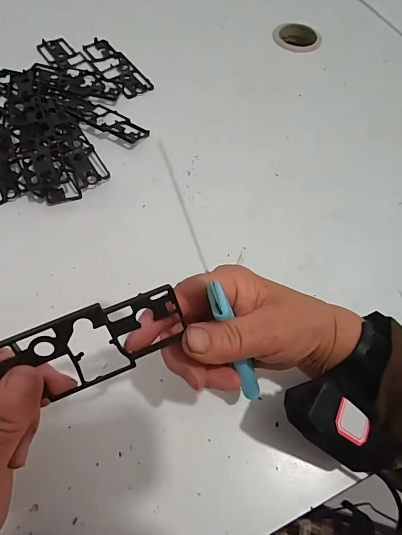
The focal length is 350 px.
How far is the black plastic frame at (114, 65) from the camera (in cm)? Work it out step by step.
Edges: (89, 43), (141, 94)
Actual size: about 9.4 cm
Size in the image = sqrt((141 - 89)^2 + (94 - 43)^2) = 73 px
Depth = focal length * actual size / size in the image = 350 * 9.4 / 73 = 45.1 cm
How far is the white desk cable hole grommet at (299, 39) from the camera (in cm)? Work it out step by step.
Edges: (272, 34), (321, 41)
Actual size: about 7.0 cm
Size in the image = sqrt((321 - 272)^2 + (41 - 34)^2) = 49 px
Depth = focal length * actual size / size in the image = 350 * 7.0 / 49 = 50.0 cm
